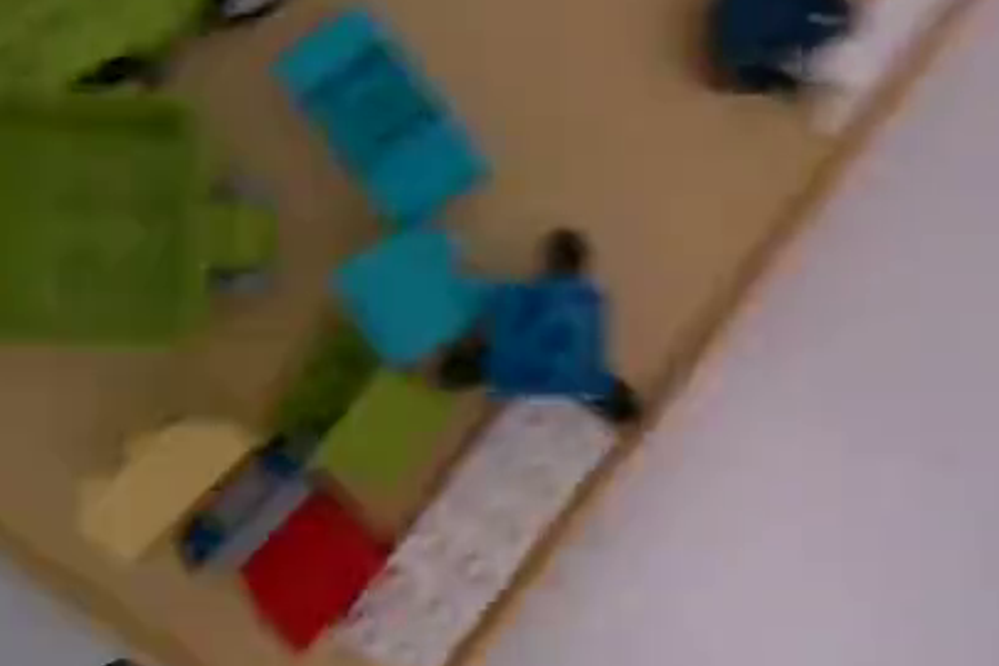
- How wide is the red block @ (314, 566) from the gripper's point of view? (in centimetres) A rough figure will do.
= 4
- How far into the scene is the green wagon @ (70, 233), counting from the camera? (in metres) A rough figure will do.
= 0.25
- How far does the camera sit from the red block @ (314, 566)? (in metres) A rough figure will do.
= 0.27
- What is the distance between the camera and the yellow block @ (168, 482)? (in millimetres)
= 257
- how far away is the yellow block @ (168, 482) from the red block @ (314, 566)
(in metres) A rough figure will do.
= 0.04
